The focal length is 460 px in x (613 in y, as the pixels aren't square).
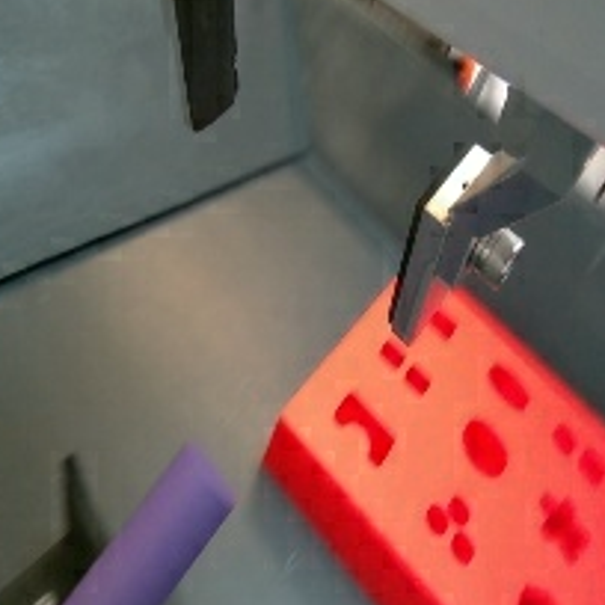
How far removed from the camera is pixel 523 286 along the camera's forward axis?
493 millimetres

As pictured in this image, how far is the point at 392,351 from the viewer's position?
1.287ft

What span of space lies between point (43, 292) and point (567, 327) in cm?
49.1

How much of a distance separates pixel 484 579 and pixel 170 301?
28.6cm

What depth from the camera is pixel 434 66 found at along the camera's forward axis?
0.507 m

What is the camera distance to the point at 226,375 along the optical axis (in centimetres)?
38.2

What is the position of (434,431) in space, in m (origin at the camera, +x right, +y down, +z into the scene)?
(0.099, 0.073, 0.356)

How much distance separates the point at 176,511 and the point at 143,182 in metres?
0.298

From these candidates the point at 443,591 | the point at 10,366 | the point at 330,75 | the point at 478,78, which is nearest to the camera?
the point at 443,591

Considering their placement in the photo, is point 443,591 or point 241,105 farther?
point 241,105

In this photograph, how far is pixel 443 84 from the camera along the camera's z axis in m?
0.503

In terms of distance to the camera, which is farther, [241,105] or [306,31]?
[306,31]

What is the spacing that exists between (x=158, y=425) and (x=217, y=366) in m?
0.065

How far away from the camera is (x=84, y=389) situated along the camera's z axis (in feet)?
1.091

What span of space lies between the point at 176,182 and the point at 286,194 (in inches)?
5.34

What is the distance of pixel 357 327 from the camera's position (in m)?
0.389

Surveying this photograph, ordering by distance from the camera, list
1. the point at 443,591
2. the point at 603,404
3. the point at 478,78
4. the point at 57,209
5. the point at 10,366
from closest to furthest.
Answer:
the point at 443,591, the point at 10,366, the point at 57,209, the point at 603,404, the point at 478,78

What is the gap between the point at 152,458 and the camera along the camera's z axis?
0.324m

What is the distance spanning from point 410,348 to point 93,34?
13.85 inches

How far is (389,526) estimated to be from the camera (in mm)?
301

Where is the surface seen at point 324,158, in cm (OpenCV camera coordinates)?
(2.8, -13.9, 59.4)

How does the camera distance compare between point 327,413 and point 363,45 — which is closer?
point 327,413

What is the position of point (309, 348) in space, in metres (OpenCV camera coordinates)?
(0.006, 0.032, 0.428)
